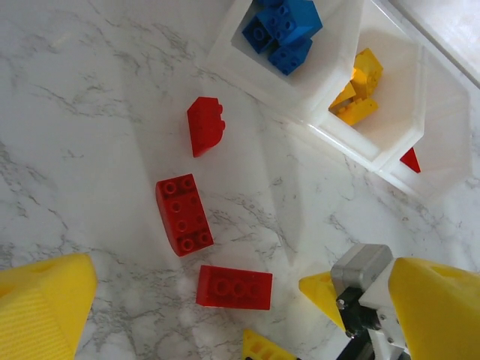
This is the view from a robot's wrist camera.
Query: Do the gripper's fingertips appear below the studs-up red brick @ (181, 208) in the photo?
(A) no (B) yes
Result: (B)
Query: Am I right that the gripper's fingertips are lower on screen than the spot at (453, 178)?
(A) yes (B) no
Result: (A)
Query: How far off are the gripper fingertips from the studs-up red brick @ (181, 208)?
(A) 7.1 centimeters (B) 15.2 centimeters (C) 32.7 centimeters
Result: (B)
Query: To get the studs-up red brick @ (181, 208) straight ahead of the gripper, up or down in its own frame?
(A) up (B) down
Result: (B)
